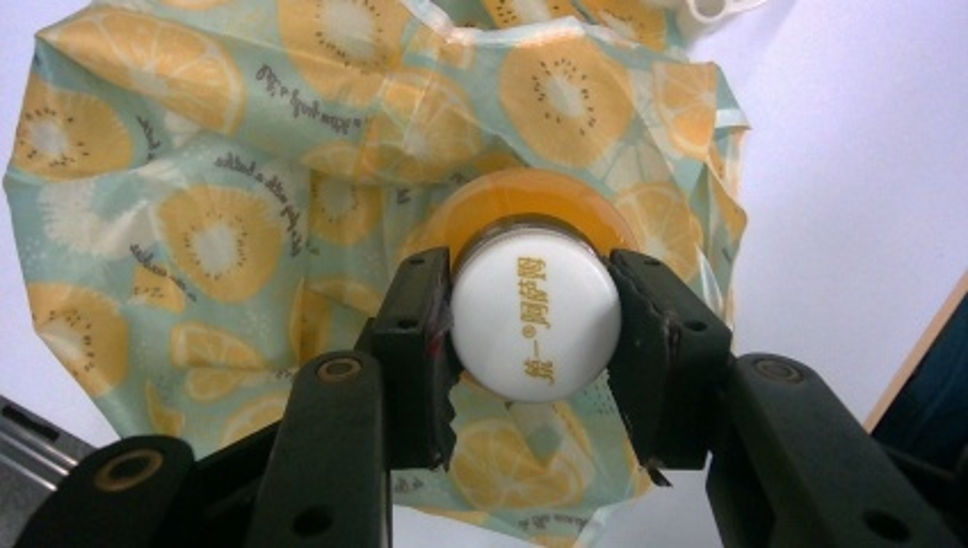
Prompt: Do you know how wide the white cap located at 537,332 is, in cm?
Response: ~3.1 centimetres

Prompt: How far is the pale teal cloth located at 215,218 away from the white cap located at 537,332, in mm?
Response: ~144 millimetres

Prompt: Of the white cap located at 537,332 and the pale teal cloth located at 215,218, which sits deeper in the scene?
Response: the pale teal cloth

